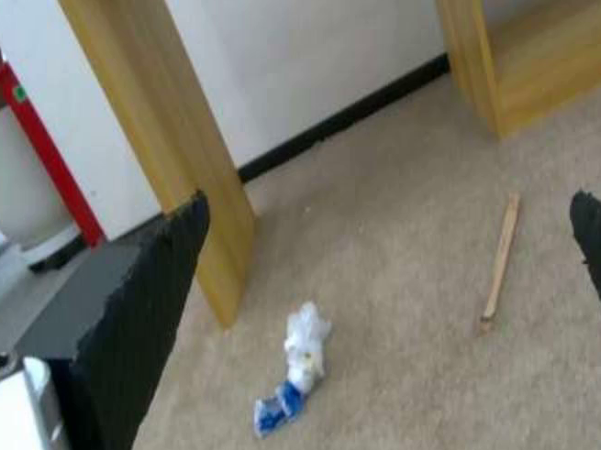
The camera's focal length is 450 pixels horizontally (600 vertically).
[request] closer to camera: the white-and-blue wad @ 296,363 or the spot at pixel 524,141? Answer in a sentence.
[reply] In the comparison between the white-and-blue wad @ 296,363 and the spot at pixel 524,141, the closer to the camera is the white-and-blue wad @ 296,363.
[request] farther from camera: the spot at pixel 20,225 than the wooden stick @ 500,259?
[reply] Yes.
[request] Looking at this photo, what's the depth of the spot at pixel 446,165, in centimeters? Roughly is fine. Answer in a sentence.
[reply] The z-distance from the camera to the spot at pixel 446,165 is 100 centimeters.
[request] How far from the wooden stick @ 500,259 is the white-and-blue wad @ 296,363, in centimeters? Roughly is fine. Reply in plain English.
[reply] Straight-line distance, the white-and-blue wad @ 296,363 to the wooden stick @ 500,259: 35 centimeters.
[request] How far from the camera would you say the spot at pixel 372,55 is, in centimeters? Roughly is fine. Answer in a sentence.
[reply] In camera coordinates, the spot at pixel 372,55 has a depth of 141 centimeters.
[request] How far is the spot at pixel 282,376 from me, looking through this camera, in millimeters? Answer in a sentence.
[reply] The camera sees the spot at pixel 282,376 at a depth of 793 millimeters.
